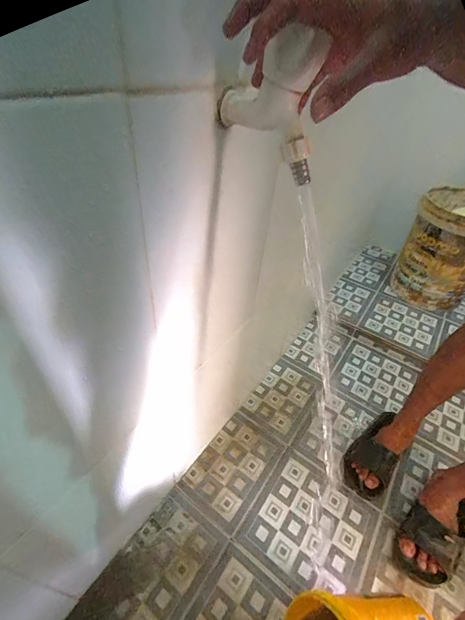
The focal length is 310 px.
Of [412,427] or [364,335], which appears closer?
[412,427]

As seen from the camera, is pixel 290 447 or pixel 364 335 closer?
pixel 290 447

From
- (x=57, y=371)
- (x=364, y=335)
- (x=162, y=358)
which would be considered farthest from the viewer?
(x=364, y=335)

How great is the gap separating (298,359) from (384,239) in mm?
725

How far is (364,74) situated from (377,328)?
0.976 m

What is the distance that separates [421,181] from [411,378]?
31.00 inches

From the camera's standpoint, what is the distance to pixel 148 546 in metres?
0.628

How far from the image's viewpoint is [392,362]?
40.08 inches

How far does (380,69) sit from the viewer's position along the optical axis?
8.63 inches

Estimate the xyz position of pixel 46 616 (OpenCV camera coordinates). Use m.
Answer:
(-0.296, 0.489, 0.486)

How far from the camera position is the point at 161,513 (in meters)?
0.670

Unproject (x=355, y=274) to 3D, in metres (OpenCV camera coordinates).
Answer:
(0.516, -0.148, 1.279)

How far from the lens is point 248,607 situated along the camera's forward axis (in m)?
0.575

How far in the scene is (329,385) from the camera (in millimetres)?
949

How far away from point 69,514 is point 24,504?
96 millimetres

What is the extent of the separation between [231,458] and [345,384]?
0.426m

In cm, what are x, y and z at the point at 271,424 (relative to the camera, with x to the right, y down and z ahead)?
(10.7, 31.7, 84.2)

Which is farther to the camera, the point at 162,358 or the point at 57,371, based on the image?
the point at 162,358

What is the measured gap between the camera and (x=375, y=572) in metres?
0.618

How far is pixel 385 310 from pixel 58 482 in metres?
1.110

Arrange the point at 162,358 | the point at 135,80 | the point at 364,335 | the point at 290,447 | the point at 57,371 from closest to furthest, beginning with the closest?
1. the point at 135,80
2. the point at 57,371
3. the point at 162,358
4. the point at 290,447
5. the point at 364,335

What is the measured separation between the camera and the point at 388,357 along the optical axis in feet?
3.380

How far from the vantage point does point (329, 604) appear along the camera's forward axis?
43.7 centimetres
